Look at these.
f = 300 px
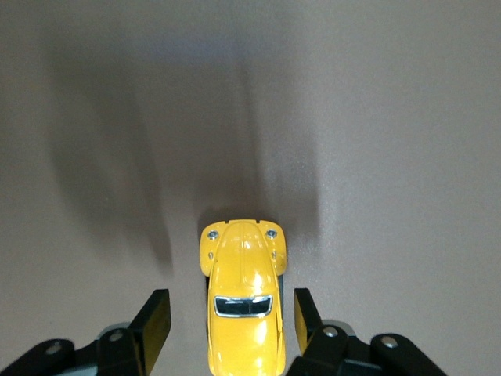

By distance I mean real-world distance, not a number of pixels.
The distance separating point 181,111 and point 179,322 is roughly 5in.
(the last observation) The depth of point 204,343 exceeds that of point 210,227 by 1in.
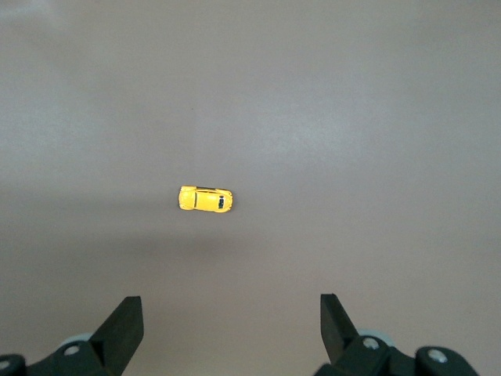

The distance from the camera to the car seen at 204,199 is 23in.
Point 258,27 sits 23in from the camera.
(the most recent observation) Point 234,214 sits 24in from the camera.
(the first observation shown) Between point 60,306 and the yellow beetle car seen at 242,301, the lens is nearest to the yellow beetle car seen at 242,301.
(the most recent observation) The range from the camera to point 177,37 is 23in.
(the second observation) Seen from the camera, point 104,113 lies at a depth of 24in.
